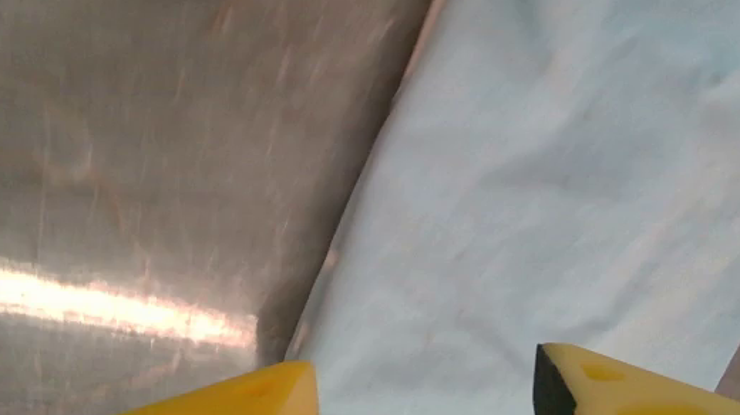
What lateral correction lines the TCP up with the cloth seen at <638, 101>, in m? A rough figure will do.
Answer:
0.07 m to the right.
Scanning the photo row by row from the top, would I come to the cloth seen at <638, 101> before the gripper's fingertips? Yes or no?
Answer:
Yes.
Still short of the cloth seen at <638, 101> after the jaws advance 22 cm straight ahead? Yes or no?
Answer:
No.
